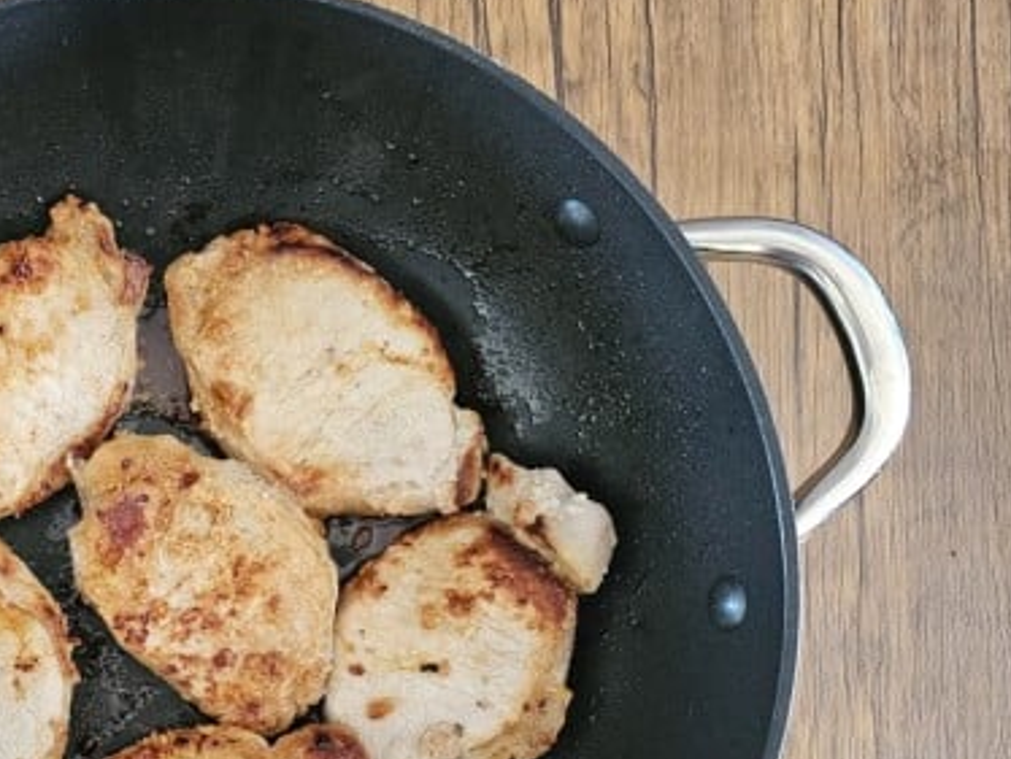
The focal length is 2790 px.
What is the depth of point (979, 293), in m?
0.771
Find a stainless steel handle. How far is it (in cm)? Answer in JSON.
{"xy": [855, 336], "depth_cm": 69.5}
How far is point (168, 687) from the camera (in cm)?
76.5
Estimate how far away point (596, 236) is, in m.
0.724
